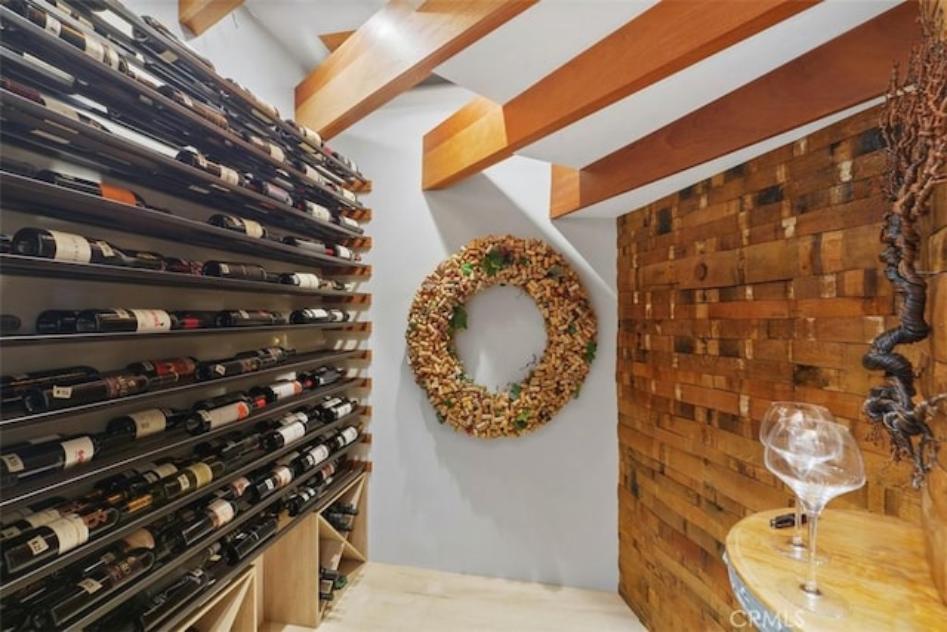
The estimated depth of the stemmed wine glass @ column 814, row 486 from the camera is 63 cm.
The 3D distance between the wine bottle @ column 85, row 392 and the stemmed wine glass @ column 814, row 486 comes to 111 cm.
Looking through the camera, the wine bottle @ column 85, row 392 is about 81 cm away.
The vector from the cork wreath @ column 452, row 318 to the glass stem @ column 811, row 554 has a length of 131 cm.
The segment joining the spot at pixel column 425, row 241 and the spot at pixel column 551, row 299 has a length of 52 cm.
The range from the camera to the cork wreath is 177 cm.
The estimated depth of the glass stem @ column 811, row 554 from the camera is 58 cm.
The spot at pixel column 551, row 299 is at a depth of 172 cm.
